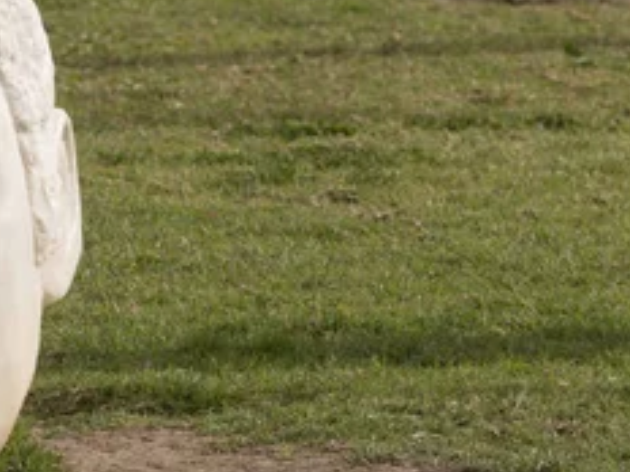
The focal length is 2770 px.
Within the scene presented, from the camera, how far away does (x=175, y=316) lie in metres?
8.98

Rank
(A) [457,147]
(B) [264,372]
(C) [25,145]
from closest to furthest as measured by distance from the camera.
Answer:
(C) [25,145] → (B) [264,372] → (A) [457,147]

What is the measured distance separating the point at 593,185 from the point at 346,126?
138 centimetres

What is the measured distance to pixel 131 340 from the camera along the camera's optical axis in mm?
8714

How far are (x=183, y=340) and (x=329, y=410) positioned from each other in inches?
37.8

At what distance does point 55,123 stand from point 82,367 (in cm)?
175

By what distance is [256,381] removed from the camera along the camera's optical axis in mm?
8237

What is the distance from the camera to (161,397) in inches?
319

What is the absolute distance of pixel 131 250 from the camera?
9.75 metres

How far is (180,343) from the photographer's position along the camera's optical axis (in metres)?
8.68

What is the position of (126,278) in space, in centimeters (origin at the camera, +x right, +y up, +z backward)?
(-64, -14, -943)

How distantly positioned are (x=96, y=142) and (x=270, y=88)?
128 centimetres

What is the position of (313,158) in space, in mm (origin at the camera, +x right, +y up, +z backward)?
(-6, 313, -11224)

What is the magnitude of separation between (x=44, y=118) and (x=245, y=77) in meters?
5.99

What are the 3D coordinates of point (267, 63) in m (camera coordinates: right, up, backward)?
(-0.22, 0.81, -13.03)

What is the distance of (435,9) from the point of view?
47.0 ft

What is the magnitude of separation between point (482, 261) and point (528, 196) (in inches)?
40.5

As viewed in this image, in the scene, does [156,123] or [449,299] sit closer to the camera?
[449,299]

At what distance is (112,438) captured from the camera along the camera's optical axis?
7.67m

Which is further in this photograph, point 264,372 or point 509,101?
point 509,101

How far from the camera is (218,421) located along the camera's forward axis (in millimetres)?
7841

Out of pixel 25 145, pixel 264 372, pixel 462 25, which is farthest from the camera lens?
pixel 462 25

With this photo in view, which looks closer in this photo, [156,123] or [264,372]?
[264,372]
